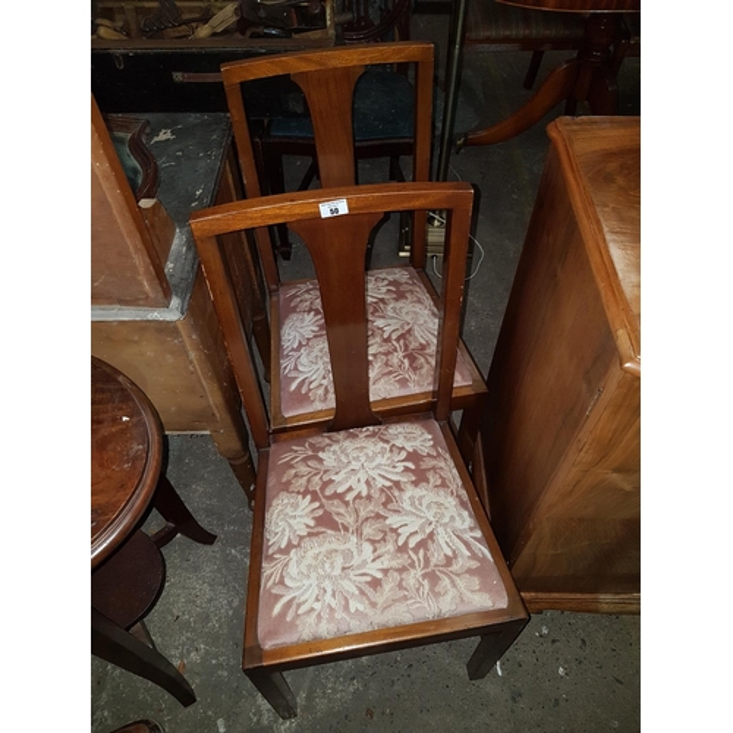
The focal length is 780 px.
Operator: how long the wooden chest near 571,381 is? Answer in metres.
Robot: About 0.80 m.
